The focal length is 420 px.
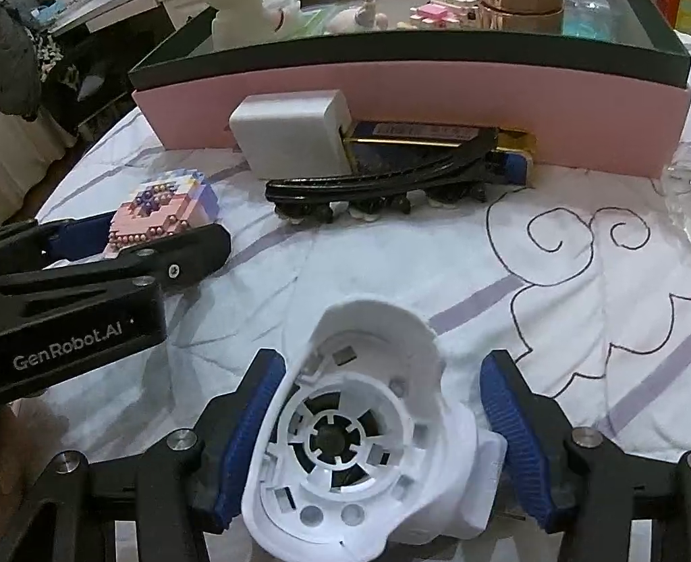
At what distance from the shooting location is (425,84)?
0.148 m

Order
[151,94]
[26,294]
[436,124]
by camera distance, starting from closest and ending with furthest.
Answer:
1. [26,294]
2. [436,124]
3. [151,94]

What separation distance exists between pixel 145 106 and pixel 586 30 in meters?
0.274

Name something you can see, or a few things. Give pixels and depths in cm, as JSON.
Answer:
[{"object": "white plug housing", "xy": [362, 439], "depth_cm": 9.8}]

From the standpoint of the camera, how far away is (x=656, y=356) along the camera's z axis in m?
0.101

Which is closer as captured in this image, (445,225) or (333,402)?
(333,402)

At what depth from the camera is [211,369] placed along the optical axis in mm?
141

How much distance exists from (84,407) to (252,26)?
7.97 inches

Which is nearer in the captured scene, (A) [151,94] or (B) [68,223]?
(B) [68,223]

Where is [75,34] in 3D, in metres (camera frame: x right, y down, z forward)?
(-1.237, -1.055, 1.321)

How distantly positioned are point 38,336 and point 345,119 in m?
0.142

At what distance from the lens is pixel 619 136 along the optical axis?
0.427 ft

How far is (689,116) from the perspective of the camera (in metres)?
0.147

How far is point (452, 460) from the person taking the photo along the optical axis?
8.3cm

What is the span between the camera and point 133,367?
149 millimetres

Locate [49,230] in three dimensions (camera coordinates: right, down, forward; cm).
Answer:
(-14.1, -2.1, 16.0)

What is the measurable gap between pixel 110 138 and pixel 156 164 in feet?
0.293

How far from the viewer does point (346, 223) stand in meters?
0.164
